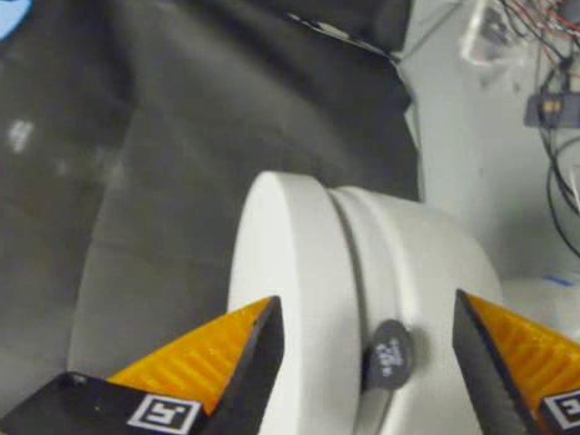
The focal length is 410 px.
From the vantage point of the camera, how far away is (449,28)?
718 mm

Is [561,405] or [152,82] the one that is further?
[152,82]

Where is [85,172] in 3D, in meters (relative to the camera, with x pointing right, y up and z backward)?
(-0.414, 0.081, -0.746)

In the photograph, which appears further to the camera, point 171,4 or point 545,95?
point 171,4

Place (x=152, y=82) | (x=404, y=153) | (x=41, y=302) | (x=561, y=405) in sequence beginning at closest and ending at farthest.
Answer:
(x=561, y=405) → (x=41, y=302) → (x=152, y=82) → (x=404, y=153)

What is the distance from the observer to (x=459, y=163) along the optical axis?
63.3 cm

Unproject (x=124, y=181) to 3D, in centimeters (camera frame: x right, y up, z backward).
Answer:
(-33.5, 6.8, -77.4)

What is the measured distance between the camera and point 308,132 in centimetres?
94.1

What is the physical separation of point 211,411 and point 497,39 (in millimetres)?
680

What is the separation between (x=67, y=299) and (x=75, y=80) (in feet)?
1.718

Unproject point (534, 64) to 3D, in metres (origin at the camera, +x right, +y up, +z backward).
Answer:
(0.337, 0.237, -0.456)

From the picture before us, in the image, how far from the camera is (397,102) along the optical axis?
102.3 centimetres

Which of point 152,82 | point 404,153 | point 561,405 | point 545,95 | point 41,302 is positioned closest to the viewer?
point 561,405

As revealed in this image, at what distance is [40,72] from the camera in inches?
29.26

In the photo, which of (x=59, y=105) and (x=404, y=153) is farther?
(x=404, y=153)

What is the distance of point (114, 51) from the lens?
828mm

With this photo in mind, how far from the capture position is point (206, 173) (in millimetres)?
839

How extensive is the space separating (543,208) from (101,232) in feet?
2.407

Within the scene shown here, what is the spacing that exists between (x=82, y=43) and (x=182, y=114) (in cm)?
33.5

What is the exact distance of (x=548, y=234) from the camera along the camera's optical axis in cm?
41.8

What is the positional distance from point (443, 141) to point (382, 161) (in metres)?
0.280

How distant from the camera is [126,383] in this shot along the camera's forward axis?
9.4cm

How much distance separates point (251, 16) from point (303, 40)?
163 mm
